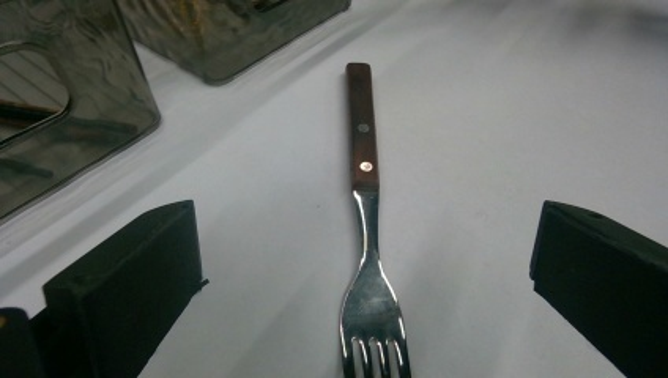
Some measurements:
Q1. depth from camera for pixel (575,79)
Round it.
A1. approximately 24 cm

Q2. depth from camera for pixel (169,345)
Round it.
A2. approximately 12 cm

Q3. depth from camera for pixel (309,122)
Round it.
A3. approximately 19 cm

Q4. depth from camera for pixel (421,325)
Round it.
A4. approximately 13 cm

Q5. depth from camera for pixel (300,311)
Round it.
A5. approximately 13 cm

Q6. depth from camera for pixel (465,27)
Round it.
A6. approximately 28 cm

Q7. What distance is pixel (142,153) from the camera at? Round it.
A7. approximately 17 cm

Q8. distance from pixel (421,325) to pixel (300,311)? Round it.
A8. approximately 5 cm

